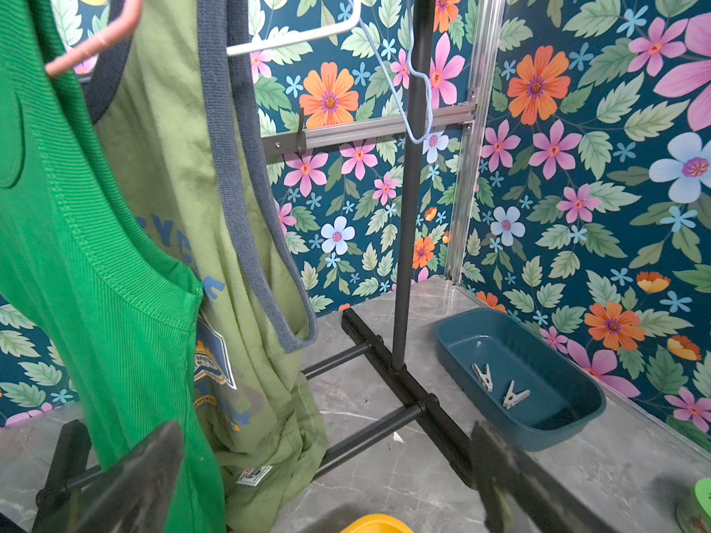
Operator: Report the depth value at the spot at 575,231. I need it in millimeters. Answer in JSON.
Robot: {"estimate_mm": 605}
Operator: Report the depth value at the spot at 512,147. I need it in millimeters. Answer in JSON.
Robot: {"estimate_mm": 666}
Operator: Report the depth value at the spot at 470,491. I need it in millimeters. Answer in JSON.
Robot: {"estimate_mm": 420}
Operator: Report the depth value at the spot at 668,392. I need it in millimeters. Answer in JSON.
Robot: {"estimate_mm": 546}
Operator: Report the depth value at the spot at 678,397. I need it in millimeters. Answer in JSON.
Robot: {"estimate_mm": 535}
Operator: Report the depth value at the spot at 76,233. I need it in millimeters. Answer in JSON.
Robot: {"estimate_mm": 147}
